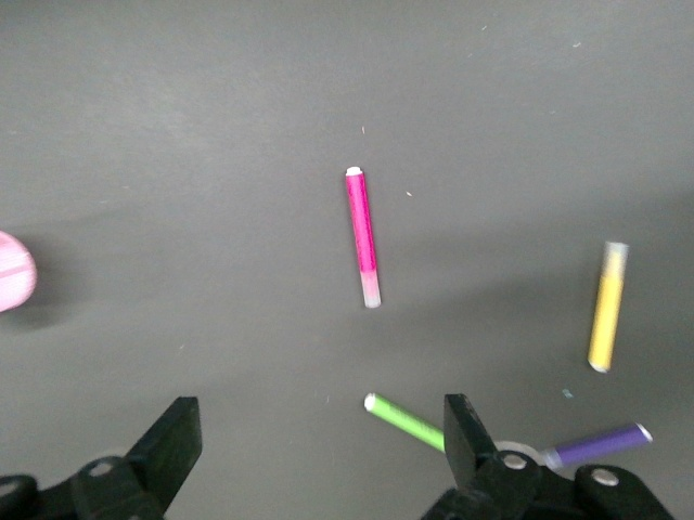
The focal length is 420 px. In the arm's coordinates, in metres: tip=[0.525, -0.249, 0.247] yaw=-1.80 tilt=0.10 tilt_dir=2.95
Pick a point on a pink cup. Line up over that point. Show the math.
Pink cup: pixel (17, 268)
Going straight down, the gripper lands at: (339, 279)
Gap right in the picture ≈ -0.302 m
Gap up in the picture ≈ 0.021 m
Picture right, in the arm's axes = (cos(yaw), sin(yaw)) = (cos(-1.80), sin(-1.80)) = (-0.227, -0.974)
Picture up, in the arm's axes = (-sin(yaw), cos(yaw)) = (0.974, -0.227)
Move = gap right × picture right + gap up × picture up = -0.302 × (-0.227, -0.974) + 0.021 × (0.974, -0.227) = (0.089, 0.289) m
Target = tip + move = (0.525, -0.249) + (0.089, 0.289) = (0.614, 0.040) m
Length of the move = √(0.089² + 0.289²) = 0.302 m
Already lined up (within 0.02 m)? 0.302 ≥ 0.02, so no
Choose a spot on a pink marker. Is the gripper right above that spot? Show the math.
Pink marker: pixel (355, 176)
Going straight down, the gripper lands at: (339, 279)
Gap right in the picture ≈ 0.017 m
Gap up in the picture ≈ 0.099 m
Picture right, in the arm's axes = (cos(yaw), sin(yaw)) = (cos(-1.80), sin(-1.80)) = (-0.227, -0.974)
Picture up, in the arm's axes = (-sin(yaw), cos(yaw)) = (0.974, -0.227)
Move = gap right × picture right + gap up × picture up = 0.017 × (-0.227, -0.974) + 0.099 × (0.974, -0.227) = (0.093, -0.039) m
Target = tip + move = (0.525, -0.249) + (0.093, -0.039) = (0.618, -0.288) m
Length of the move = √(0.093² + (-0.039)²) = 0.101 m
Lined up (within 0.02 m)? 0.101 ≥ 0.02, so no
